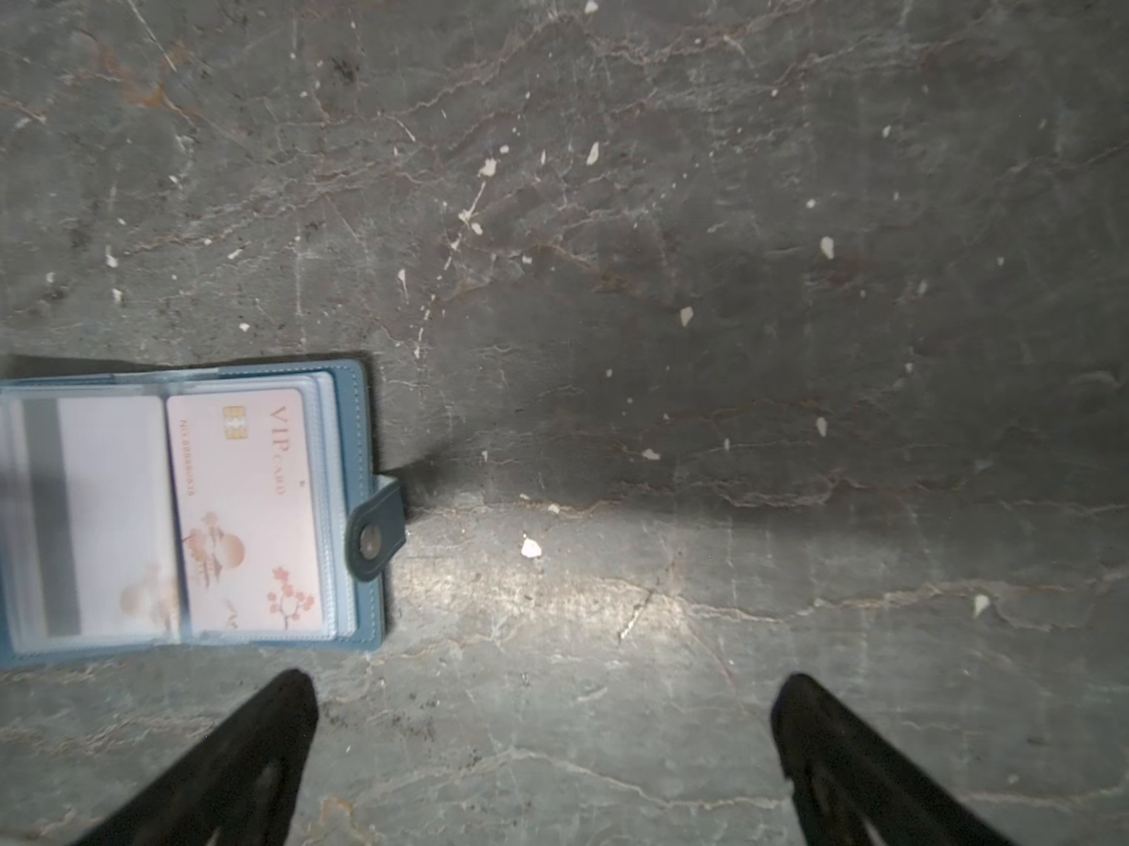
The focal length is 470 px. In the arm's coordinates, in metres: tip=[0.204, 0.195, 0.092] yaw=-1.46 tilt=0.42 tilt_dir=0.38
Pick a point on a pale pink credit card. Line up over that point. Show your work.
Pale pink credit card: pixel (240, 445)
Spot straight below the gripper: (570, 554)
Error right in the image: about -0.122 m
Error up in the image: about 0.039 m
Image right, in the arm's axes = (cos(yaw), sin(yaw)) = (cos(-1.46), sin(-1.46)) = (0.111, -0.994)
Image up, in the arm's axes = (-sin(yaw), cos(yaw)) = (0.994, 0.111)
Move = error right * image right + error up * image up = -0.122 * (0.111, -0.994) + 0.039 * (0.994, 0.111) = (0.025, 0.126) m
New position = tip + move = (0.204, 0.195) + (0.025, 0.126) = (0.229, 0.321) m
Length of the move = sqrt(0.025^2 + 0.126^2) = 0.128 m
Lined up before moving (within 0.02 m)? 0.128 >= 0.02, so no
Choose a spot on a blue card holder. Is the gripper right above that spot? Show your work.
Blue card holder: pixel (372, 526)
Spot straight below the gripper: (570, 554)
Error right in the image: about -0.058 m
Error up in the image: about 0.019 m
Image right, in the arm's axes = (cos(yaw), sin(yaw)) = (cos(-1.46), sin(-1.46)) = (0.111, -0.994)
Image up, in the arm's axes = (-sin(yaw), cos(yaw)) = (0.994, 0.111)
Move = error right * image right + error up * image up = -0.058 * (0.111, -0.994) + 0.019 * (0.994, 0.111) = (0.012, 0.060) m
New position = tip + move = (0.204, 0.195) + (0.012, 0.060) = (0.216, 0.255) m
Length of the move = sqrt(0.012^2 + 0.060^2) = 0.061 m
Lined up (within 0.02 m)? 0.061 >= 0.02, so no
